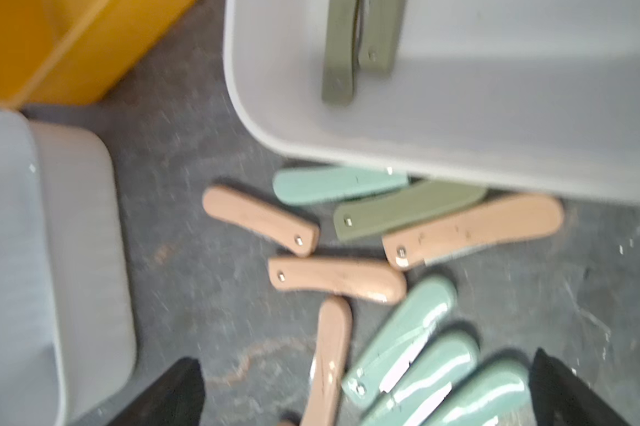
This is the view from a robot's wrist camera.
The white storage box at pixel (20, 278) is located 0.430 meters from the end effector's fingertips.
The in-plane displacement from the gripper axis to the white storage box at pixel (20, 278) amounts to 0.335 meters left and 0.161 meters down.
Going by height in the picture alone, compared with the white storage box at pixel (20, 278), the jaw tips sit lower.
